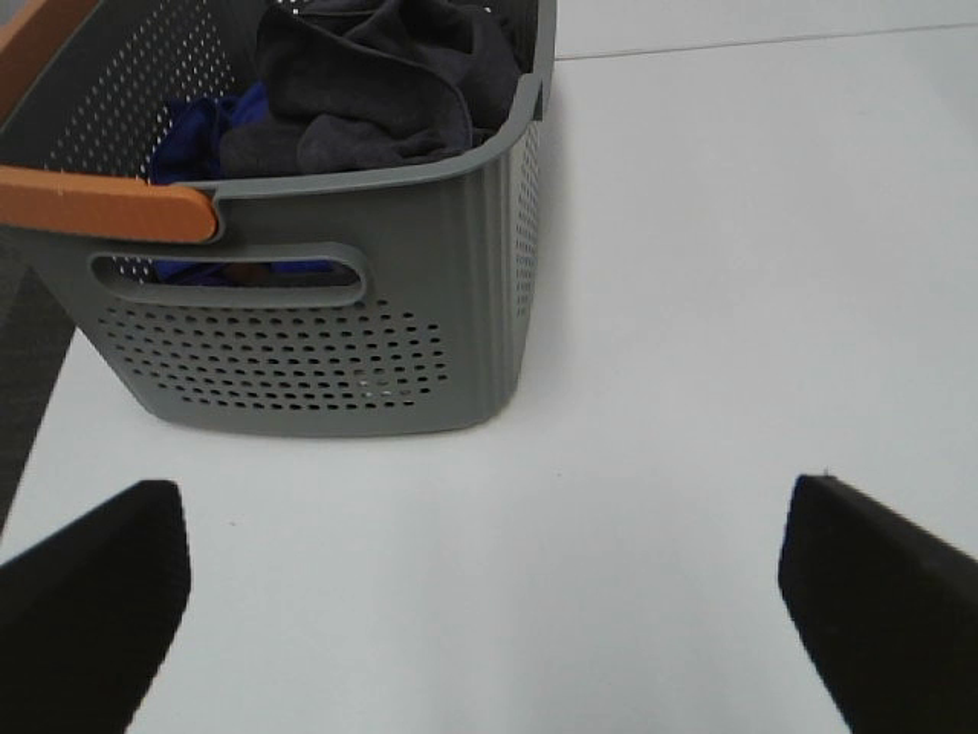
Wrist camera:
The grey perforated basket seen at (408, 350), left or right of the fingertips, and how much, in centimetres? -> left: 3.5 centimetres
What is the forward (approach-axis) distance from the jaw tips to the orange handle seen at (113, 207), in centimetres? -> 19.4 centimetres
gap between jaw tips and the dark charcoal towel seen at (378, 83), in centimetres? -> 38.3 centimetres
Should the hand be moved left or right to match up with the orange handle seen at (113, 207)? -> left
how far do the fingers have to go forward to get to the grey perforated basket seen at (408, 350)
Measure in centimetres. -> 24.4 centimetres
